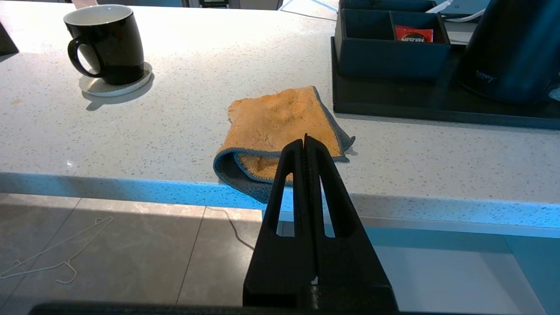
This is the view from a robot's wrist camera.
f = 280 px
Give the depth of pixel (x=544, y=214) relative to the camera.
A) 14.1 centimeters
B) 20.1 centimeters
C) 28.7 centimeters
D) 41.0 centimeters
C
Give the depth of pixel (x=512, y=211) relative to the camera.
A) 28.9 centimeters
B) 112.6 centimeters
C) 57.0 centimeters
A
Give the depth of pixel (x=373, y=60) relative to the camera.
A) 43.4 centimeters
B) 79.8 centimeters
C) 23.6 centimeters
A
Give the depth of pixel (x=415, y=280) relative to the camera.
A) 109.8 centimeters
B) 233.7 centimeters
A
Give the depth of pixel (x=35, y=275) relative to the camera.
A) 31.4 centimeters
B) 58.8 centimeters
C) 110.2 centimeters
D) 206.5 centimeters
C
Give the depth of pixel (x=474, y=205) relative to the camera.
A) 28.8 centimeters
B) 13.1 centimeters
A
